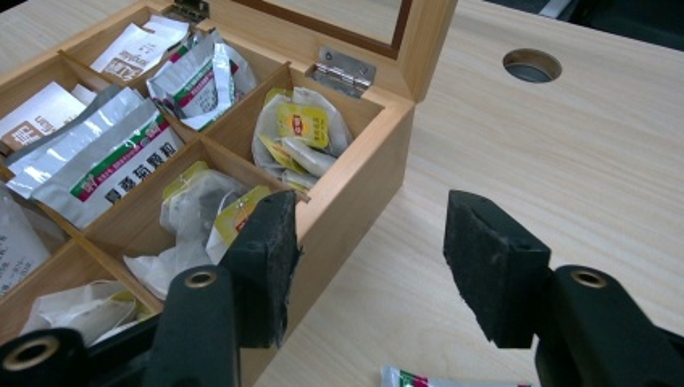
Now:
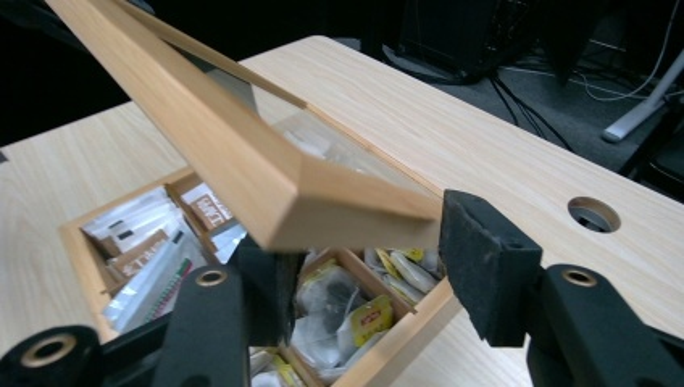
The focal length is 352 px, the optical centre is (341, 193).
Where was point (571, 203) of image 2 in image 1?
[507, 60]
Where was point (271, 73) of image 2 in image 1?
out of view
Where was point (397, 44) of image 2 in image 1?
out of view
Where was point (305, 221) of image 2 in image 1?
moved
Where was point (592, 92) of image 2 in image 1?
out of view
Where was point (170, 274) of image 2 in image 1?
out of view
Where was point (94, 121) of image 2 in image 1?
out of view
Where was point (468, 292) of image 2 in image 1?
on the gripper
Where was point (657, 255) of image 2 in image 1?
[602, 94]
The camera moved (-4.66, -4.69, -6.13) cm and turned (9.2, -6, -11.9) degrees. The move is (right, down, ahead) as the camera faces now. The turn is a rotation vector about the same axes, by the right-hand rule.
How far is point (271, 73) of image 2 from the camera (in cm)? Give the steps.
Same point in image 1: out of view, so can't triangulate
Depth ≈ 57.1 cm
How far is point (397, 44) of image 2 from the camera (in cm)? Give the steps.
Same point in image 1: out of view, so can't triangulate
Depth ≈ 185.8 cm
